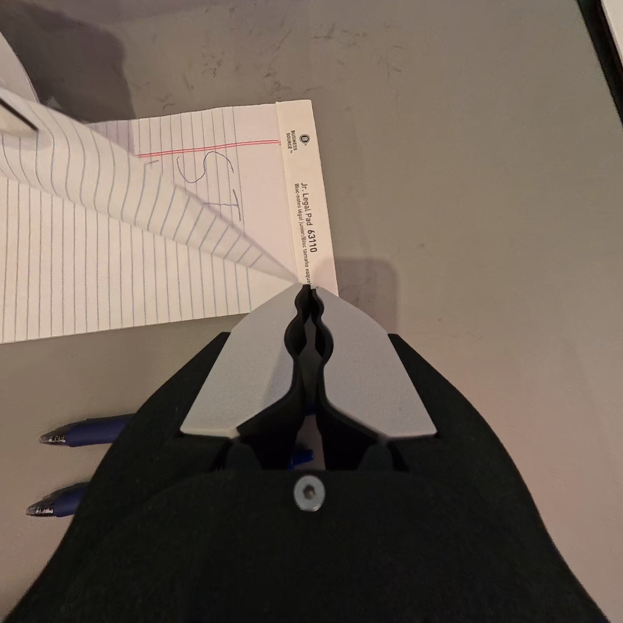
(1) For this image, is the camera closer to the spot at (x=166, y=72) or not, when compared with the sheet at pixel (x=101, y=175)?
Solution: No
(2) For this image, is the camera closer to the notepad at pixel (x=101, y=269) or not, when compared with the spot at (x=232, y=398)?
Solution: No
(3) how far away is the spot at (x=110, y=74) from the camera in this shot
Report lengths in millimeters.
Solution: 168 mm
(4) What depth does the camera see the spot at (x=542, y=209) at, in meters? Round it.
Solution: 0.16 m
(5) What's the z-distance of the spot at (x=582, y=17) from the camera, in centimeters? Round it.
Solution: 17 cm
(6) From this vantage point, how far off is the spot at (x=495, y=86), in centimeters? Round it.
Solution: 17 cm
